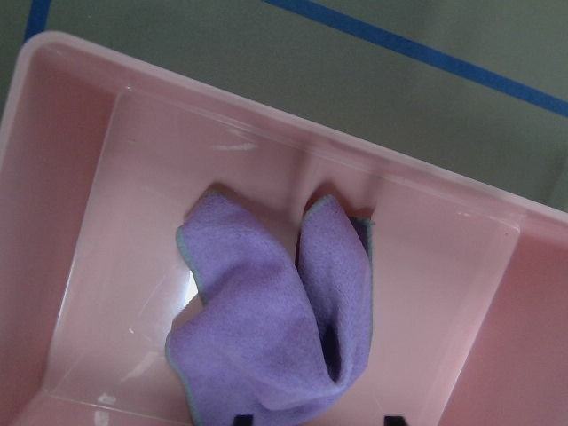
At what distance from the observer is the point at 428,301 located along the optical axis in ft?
1.01

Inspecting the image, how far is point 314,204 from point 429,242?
0.308 ft

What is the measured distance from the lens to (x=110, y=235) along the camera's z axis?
0.881 ft

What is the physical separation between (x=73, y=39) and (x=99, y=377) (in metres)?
0.23

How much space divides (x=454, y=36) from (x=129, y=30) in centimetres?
21.0

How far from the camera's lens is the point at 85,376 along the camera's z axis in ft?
0.94

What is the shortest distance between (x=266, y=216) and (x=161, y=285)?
8.6 cm

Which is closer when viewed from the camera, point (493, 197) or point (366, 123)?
point (493, 197)

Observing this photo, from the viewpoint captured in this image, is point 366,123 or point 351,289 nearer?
point 351,289

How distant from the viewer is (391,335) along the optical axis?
30.9 centimetres

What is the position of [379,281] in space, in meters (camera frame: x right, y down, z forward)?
(0.069, 0.051, 0.299)

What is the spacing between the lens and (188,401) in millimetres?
290

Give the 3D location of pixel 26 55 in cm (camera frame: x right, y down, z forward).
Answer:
(-9.8, -5.9, 15.5)

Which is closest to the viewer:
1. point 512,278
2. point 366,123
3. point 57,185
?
point 57,185

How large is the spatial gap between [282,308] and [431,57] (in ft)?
0.63

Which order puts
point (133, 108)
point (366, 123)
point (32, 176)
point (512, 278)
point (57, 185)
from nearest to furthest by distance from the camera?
point (32, 176), point (57, 185), point (133, 108), point (366, 123), point (512, 278)

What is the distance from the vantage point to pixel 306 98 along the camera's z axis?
27.1cm

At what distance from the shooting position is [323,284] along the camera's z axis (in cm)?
24.9

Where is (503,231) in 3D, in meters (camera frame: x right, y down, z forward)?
(0.161, 0.014, 0.302)

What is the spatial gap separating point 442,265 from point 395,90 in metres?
0.13

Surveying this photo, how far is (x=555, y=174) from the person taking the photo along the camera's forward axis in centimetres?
30.1

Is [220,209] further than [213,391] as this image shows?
No

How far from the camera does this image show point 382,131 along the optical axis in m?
0.28
